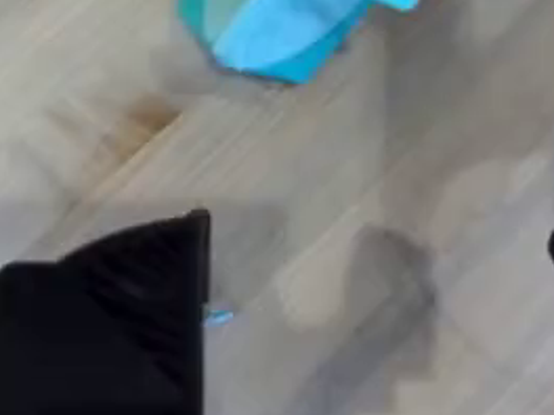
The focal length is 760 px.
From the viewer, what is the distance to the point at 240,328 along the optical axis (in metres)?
0.372

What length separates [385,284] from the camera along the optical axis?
39.1 cm

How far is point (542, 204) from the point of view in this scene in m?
0.414

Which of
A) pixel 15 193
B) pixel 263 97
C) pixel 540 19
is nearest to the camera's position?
pixel 15 193

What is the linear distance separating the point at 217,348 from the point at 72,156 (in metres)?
0.116

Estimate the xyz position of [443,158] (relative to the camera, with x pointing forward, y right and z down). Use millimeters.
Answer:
(404, 86, -26)

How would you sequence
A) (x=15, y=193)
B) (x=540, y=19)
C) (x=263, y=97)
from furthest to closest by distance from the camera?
(x=540, y=19) → (x=263, y=97) → (x=15, y=193)

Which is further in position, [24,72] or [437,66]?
[437,66]

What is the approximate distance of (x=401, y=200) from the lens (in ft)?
1.303

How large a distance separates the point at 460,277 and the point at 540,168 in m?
0.074

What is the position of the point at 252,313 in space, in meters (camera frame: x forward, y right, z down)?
(0.374, -0.012, 0.051)

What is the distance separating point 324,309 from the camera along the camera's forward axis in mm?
383

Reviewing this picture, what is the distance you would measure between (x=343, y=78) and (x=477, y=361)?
0.158m

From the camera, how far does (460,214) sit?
1.324 feet

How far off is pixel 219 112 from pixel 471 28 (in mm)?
145

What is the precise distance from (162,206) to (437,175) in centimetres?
14.3

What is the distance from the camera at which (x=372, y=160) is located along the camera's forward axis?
39.6cm

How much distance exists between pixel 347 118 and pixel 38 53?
0.158 m

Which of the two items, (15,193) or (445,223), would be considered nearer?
(15,193)

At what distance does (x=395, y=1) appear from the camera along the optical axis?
1.001 feet

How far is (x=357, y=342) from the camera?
1.263ft

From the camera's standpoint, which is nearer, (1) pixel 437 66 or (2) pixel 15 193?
(2) pixel 15 193

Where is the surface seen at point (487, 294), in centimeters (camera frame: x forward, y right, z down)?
(40.2, 10.6, 4.4)
